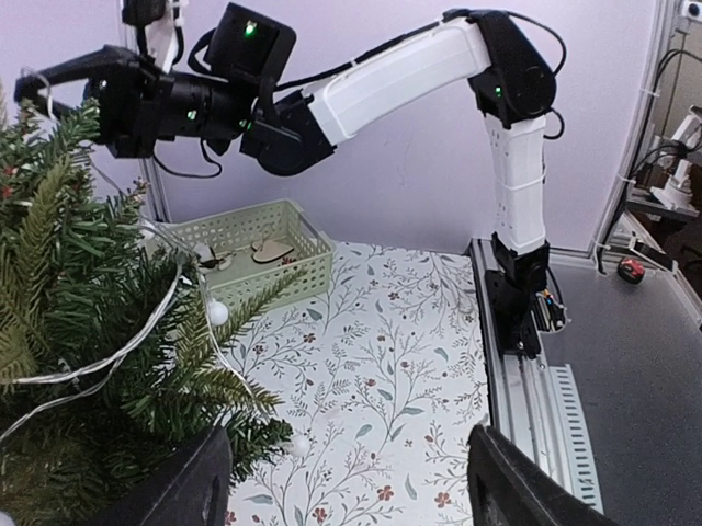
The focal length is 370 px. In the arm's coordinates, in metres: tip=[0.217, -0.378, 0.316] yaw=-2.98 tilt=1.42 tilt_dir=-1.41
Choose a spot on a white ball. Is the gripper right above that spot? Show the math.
White ball: pixel (217, 312)
Going straight down, the gripper lands: below the picture
Gap right in the picture ≈ -0.081 m
Gap up in the picture ≈ 0.117 m
Picture right, in the arm's axes = (cos(yaw), sin(yaw)) = (cos(-2.98), sin(-2.98)) = (-0.987, -0.161)
Picture up, in the arm's axes = (-sin(yaw), cos(yaw)) = (0.161, -0.987)
Move = gap right × picture right + gap up × picture up = -0.081 × (-0.987, -0.161) + 0.117 × (0.161, -0.987) = (0.099, -0.102) m
New position = tip + move = (0.217, -0.378) + (0.099, -0.102) = (0.316, -0.480) m
Distance to move = √(0.099² + (-0.102)²) = 0.142 m
Lined up (within 0.02 m)? 0.142 ≥ 0.02, so no
